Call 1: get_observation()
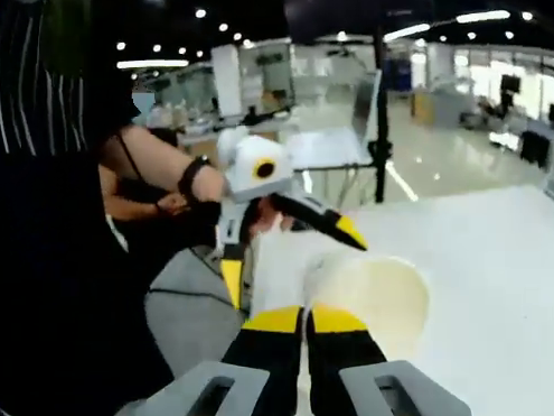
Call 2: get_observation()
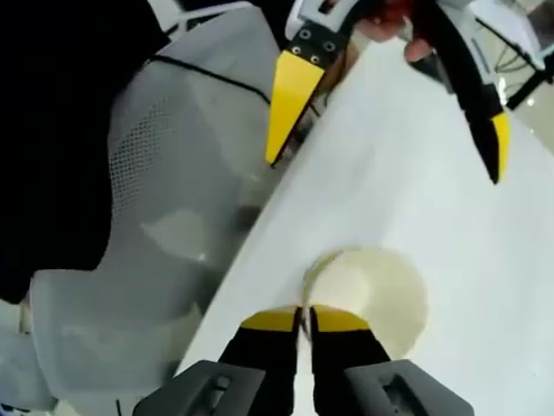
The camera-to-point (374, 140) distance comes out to 0.28m.
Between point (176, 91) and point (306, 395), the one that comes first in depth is point (176, 91).
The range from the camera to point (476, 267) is 0.23m.
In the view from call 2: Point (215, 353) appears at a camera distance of 0.22m.
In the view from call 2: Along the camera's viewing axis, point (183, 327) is 0.24m out.
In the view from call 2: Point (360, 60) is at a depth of 0.32m.
